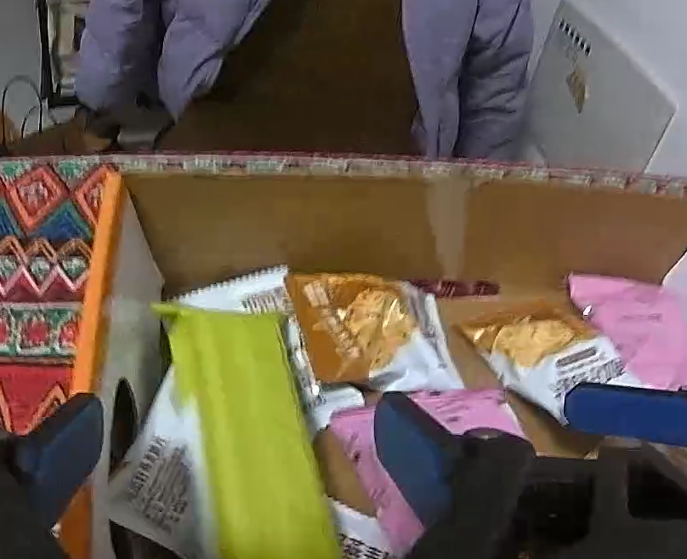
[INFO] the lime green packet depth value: 8.0 in.
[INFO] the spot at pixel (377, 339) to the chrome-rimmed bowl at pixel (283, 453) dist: Chrome-rimmed bowl not visible.
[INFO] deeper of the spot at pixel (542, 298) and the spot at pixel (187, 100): The spot at pixel (187, 100).
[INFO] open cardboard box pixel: (417, 210)
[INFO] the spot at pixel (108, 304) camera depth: 7.8 in.
